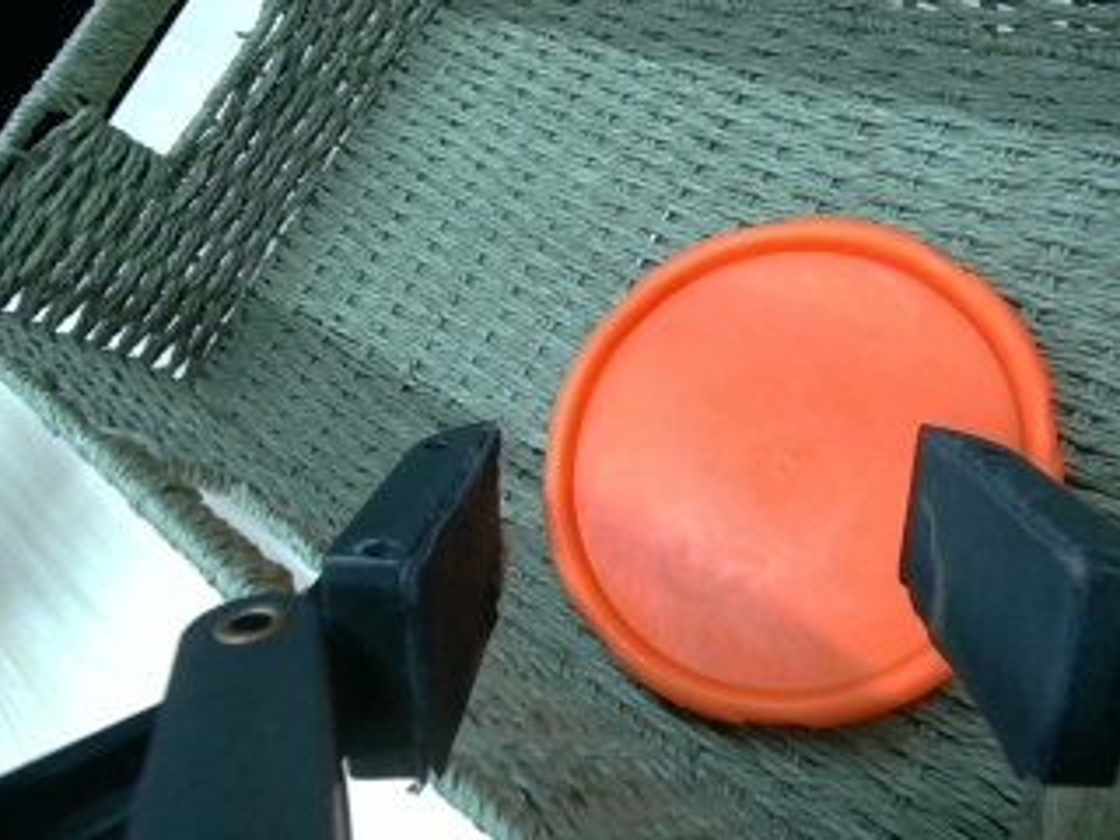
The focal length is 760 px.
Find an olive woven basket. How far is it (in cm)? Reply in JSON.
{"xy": [152, 264], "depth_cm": 32.4}
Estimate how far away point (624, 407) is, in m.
0.245
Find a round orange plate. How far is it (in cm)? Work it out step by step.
Position in the image: (789, 456)
Edge pixels: (661, 696), (916, 241)
Size in pixels = √((916 − 661)² + (696 − 241)²) = 522 px
Actual size ≈ 14.8 cm
Depth = focal length × actual size ÷ size in pixels = 760 × 14.8 ÷ 522 = 21.5 cm
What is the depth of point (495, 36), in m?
0.356
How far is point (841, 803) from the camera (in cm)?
20.4
